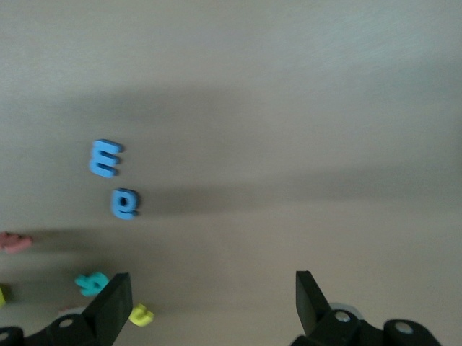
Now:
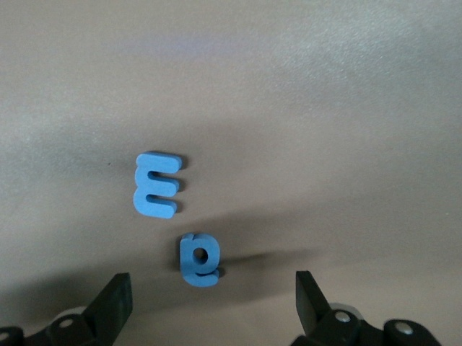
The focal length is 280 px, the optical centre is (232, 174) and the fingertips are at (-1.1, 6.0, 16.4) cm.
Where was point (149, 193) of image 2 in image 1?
[98, 162]
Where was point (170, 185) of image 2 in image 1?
[112, 160]
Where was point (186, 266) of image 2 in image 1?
[113, 205]
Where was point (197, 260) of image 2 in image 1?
[121, 203]
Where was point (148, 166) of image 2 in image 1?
[99, 147]
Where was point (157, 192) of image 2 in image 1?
[103, 162]
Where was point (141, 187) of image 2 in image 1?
[93, 158]
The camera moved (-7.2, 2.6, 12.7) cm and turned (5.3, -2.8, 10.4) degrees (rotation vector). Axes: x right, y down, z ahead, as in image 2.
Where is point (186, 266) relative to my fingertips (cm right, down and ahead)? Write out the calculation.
Same point in image 1: (113, 205)
Lens distortion: small
With the camera's turn undone = (113, 205) rotated by (-5.3, 2.8, -10.4) degrees = (137, 250)
Parallax in x = 137 − 186 = -49 px
Pixels from centre = 137 − 232 = -95 px
Depth = (focal length × move right − pixels from centre × move ahead) / parallax = (280 × (-7.2) − (-95) × 12.7) / (-49) = (-2016 − (-1206.5)) / (-49) = -809.5 / (-49) = 16.5 cm
Right of the camera = (x − centre x) × depth / focal length = (186 − 232) × 16.5 / 280 = -2.7 cm
Down from the camera = (y − centre y) × depth / focal length = (266 − 174) × 16.5 / 280 = 5.4 cm
Offset = (right, down, depth) − fingertips = (-2.7, 5.4, 16.5) − (-1.1, 6.0, 16.4) = (-1.6, -0.6, 0.1) cm
Would the fingertips close on that exact spot? yes
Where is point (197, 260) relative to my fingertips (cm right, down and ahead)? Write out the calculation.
Same point in image 1: (121, 203)
Lens distortion: small
With the camera's turn undone = (121, 203) rotated by (-5.3, 2.8, -10.4) degrees = (144, 247)
Parallax in x = 144 − 197 = -53 px
Pixels from centre = 144 − 232 = -88 px
Depth = (focal length × move right − pixels from centre × move ahead) / parallax = (280 × (-7.2) − (-88) × 12.7) / (-53) = (-2016 − (-1117.6)) / (-53) = -898.4 / (-53) = 17.0 cm
Right of the camera = (x − centre x) × depth / focal length = (197 − 232) × 17.0 / 280 = -2.1 cm
Down from the camera = (y − centre y) × depth / focal length = (260 − 174) × 17.0 / 280 = 5.2 cm
Offset = (right, down, depth) − fingertips = (-2.1, 5.2, 17.0) − (-1.1, 6.0, 16.4) = (-1.0, -0.8, 0.6) cm
Would the fingertips close on that exact spot? maybe
